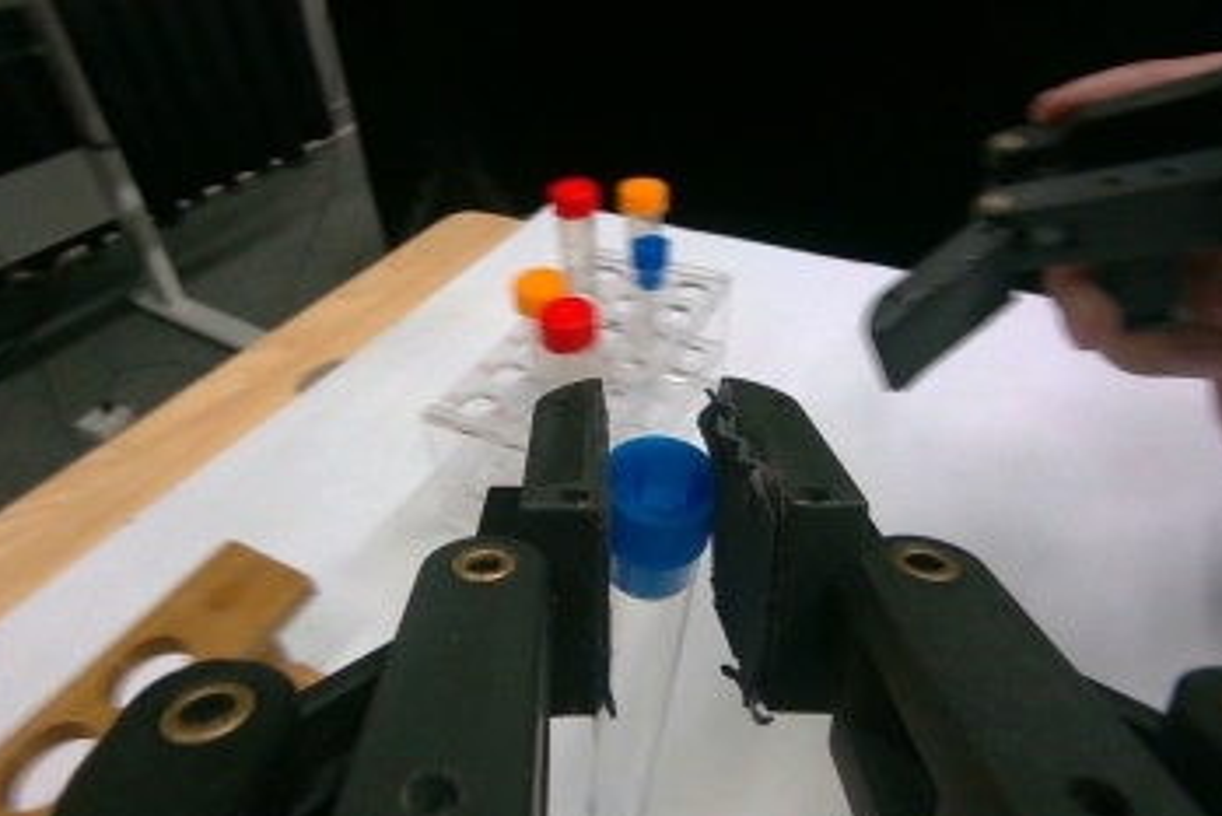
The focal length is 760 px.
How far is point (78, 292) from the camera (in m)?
1.827
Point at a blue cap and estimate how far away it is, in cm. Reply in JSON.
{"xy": [663, 485], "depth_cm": 9.3}
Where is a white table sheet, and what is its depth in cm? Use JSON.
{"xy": [1055, 464], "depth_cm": 37.0}
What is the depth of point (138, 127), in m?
1.963
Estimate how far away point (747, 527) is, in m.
0.083
